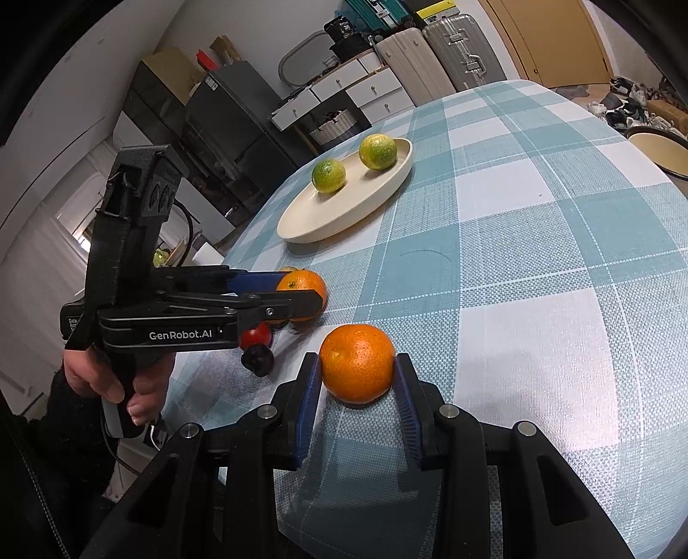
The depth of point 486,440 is 6.4cm.
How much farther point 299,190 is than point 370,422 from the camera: 41.2cm.
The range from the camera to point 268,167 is 195.4cm.
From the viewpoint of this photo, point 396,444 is 11.5cm away.
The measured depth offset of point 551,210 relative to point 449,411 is 6.8cm.
